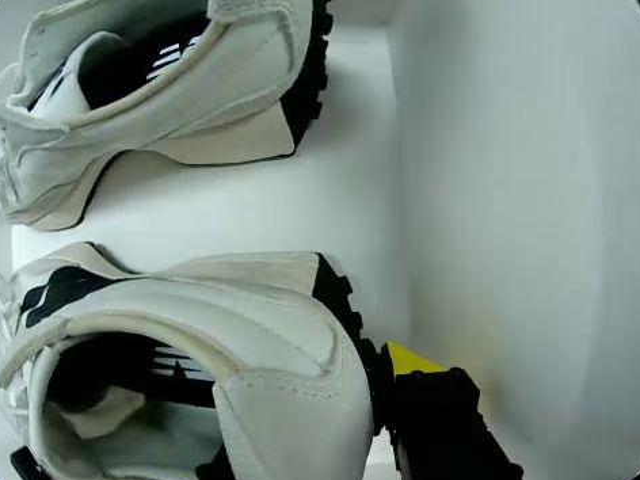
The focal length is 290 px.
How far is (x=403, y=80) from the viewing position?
0.13 m

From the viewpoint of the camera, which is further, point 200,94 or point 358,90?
point 358,90

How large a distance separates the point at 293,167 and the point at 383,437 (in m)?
0.17

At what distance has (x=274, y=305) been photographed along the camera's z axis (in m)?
0.09

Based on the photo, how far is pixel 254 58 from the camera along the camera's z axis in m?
0.08

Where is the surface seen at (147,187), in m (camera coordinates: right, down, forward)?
(-0.111, -0.032, 0.156)

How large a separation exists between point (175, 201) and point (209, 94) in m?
0.09

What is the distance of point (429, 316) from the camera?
123mm

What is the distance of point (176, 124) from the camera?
0.314 feet

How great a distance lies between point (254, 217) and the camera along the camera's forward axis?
0.503 ft

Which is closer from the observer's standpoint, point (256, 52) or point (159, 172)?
point (256, 52)

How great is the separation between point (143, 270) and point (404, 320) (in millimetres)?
161

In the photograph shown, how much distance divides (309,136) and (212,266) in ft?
0.28

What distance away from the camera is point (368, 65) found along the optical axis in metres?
0.15

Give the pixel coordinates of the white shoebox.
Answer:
(541,172)

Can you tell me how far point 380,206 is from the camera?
0.15m

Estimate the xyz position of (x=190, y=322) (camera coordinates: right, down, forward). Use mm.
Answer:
(-38, 24, 76)

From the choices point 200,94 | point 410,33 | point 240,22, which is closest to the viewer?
point 240,22

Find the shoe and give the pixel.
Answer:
(202, 351)
